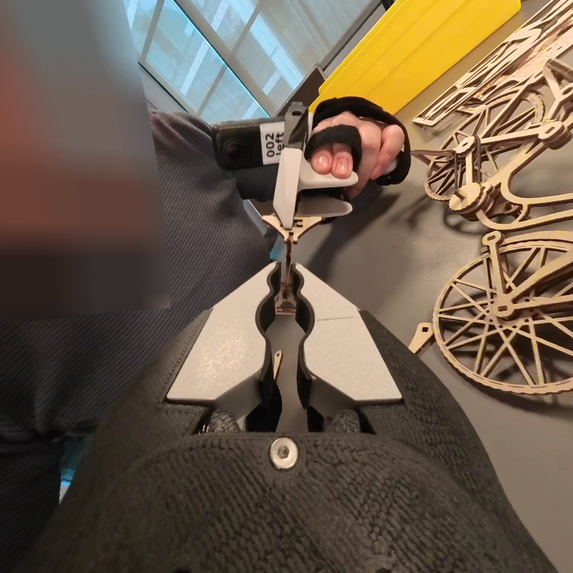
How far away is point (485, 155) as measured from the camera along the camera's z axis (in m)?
0.144

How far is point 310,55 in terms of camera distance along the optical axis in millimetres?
2197

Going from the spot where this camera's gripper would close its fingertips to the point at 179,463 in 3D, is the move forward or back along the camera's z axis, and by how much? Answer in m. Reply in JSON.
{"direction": "back", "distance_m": 0.105}

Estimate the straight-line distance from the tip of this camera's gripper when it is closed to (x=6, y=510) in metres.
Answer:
0.295

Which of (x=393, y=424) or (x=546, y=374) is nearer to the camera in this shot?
(x=393, y=424)

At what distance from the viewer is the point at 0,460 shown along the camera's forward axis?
0.198 metres

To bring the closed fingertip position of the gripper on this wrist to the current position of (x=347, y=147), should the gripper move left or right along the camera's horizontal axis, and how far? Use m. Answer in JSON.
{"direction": "right", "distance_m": 0.046}

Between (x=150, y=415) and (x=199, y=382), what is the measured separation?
0.044ft

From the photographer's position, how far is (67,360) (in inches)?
8.55

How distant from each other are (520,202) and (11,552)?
414 mm

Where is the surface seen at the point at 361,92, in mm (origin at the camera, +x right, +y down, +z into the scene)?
(116, -300, 372)

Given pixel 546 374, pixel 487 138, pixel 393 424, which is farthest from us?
pixel 487 138

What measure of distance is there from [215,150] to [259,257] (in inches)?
5.59

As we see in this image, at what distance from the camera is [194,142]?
13.02 inches

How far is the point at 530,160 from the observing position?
121 mm

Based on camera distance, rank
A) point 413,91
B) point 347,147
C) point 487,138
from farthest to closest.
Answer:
1. point 413,91
2. point 347,147
3. point 487,138

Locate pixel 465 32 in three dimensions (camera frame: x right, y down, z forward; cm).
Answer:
(22.9, -32.6, 30.8)

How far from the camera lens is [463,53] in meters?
0.324

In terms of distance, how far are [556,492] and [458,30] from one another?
0.476m

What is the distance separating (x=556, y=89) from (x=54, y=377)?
391 mm

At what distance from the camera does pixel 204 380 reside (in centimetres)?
6.9

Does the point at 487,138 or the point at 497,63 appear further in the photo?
the point at 497,63

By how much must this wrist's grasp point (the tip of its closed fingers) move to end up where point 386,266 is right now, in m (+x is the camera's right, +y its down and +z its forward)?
(0.080, -0.003, 0.039)

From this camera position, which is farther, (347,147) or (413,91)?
(413,91)

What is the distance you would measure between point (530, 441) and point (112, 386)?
0.982ft

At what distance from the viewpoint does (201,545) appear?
0.039 m

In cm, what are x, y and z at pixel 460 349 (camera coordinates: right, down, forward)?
(8.6, 3.1, 11.9)
